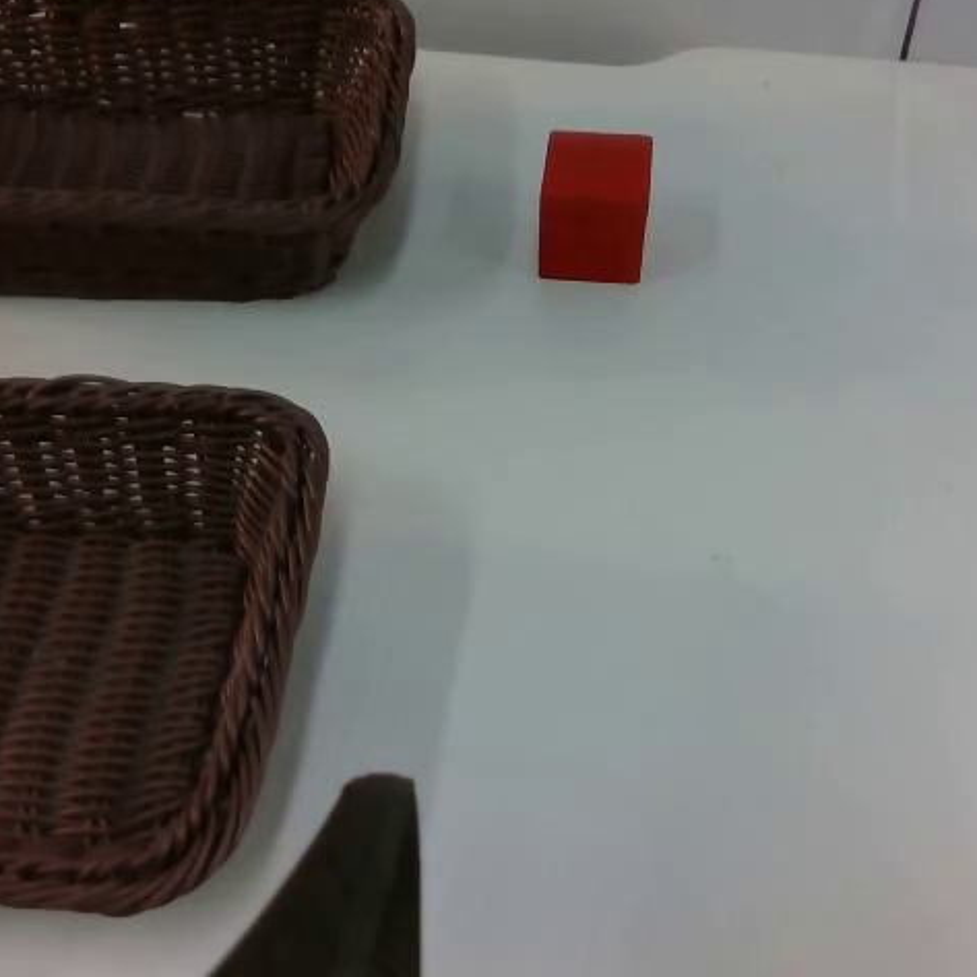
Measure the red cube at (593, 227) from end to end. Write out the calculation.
True size ≈ 6.9 cm
Endpoints: (590, 282), (599, 132)
Size in pixels = √((599 - 590)² + (282 - 132)²) = 150 px
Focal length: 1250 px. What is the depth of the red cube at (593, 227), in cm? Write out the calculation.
Distance from the camera = focal length × true size / size in pixels = 1250 × 6.9 / 150 = 57.5 cm
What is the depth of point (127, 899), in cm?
34.8
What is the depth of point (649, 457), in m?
0.526
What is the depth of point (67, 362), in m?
0.571
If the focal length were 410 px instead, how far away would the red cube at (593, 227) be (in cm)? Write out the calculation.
Distance from the camera = focal length × true size / size in pixels = 410 × 6.9 / 150 = 18.9 cm
